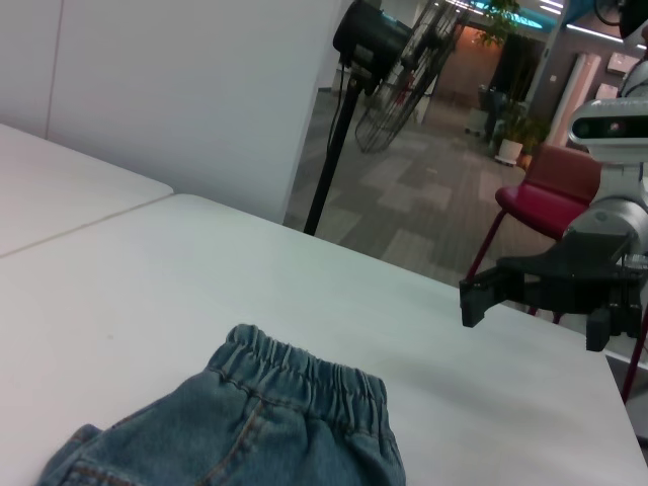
Depth estimate for the point at 285,469, please.
37.0 centimetres or so.
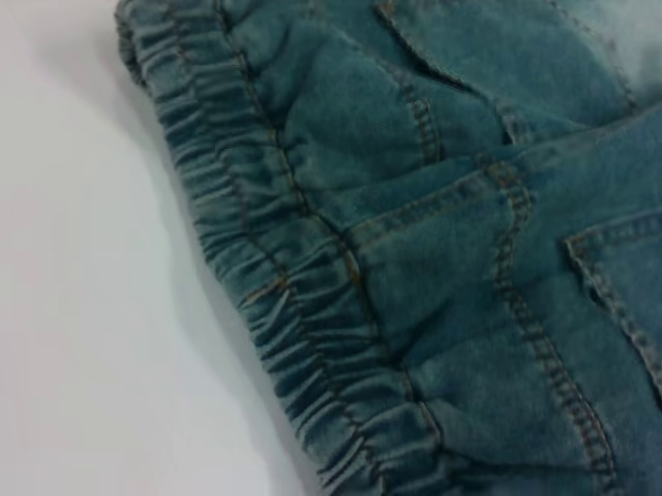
Depth estimate for the point at 50,383, please.
18.7 centimetres or so.
